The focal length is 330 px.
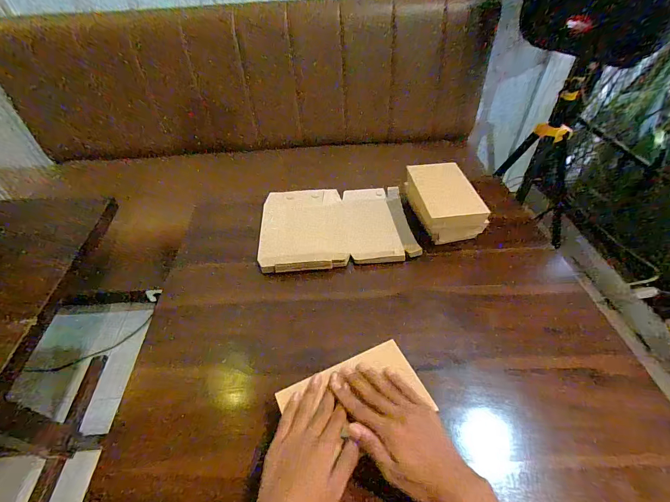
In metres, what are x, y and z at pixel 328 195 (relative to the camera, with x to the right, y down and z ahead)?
(-0.017, -0.135, 0.796)

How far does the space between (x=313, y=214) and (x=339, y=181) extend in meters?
0.132

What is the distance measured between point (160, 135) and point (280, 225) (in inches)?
11.31

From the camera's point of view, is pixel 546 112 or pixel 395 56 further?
pixel 546 112

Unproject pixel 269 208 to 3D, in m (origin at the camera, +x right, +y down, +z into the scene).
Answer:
(-0.153, -0.099, 0.763)

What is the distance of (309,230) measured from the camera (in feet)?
2.348

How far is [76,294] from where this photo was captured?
2.225ft

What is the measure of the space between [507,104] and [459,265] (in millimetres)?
1365

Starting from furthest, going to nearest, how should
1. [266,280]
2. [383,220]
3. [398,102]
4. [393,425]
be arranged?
1. [398,102]
2. [383,220]
3. [266,280]
4. [393,425]

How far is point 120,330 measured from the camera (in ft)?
2.562

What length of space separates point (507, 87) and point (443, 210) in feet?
4.266

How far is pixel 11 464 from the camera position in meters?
1.047

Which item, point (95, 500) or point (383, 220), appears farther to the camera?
point (383, 220)

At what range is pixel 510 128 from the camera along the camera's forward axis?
1.643 m

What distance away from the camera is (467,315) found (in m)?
0.584

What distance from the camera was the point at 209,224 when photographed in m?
0.741

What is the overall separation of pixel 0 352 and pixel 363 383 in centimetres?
61.9

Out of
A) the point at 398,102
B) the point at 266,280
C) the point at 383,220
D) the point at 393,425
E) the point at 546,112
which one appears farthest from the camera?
the point at 546,112

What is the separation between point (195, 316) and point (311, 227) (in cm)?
29.6

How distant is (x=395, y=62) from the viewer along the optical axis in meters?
0.766

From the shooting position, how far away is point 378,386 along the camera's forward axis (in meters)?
0.430

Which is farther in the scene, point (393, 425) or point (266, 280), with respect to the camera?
point (266, 280)

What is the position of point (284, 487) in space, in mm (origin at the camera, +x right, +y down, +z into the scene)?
(-52, 244, 338)
